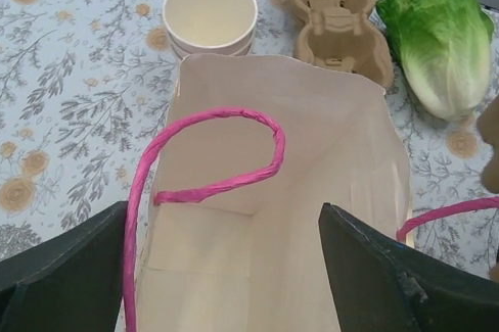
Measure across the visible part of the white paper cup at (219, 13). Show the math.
Physical size ≈ 8.7 cm
Edges: (163, 15), (257, 13)
Size in the image = √((257 - 163)² + (15 - 13)²) = 94 px
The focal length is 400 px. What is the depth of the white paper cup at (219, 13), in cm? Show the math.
Distance = focal length × physical size / size in the image = 400 × 8.7 / 94 = 37.0 cm
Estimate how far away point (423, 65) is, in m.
0.461
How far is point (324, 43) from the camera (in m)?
0.478
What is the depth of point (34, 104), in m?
0.487
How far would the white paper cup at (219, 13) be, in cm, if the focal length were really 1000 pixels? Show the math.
Distance = focal length × physical size / size in the image = 1000 × 8.7 / 94 = 92.6 cm
